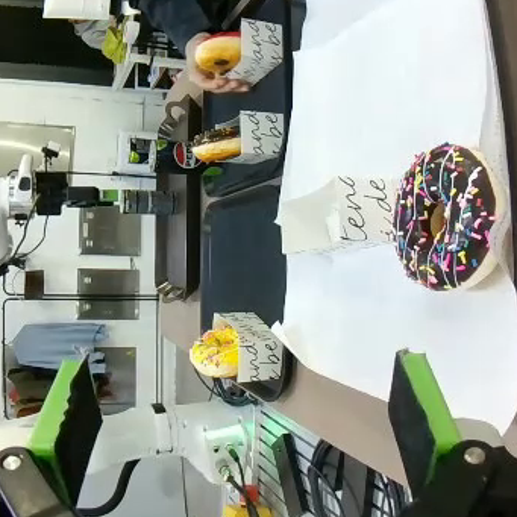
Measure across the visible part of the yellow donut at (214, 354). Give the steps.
Actual span ≈ 5.6 cm
Edges: (214, 329), (214, 376)
Span in the image = 376 − 329 = 47 px
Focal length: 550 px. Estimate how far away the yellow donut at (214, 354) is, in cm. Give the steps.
Distance = focal length × actual span / span in the image = 550 × 5.6 / 47 = 65.5 cm
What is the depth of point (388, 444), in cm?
43.0
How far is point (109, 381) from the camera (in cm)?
407.6
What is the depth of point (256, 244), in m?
0.670
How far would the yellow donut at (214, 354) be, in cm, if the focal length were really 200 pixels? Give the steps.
Distance = focal length × actual span / span in the image = 200 × 5.6 / 47 = 23.8 cm
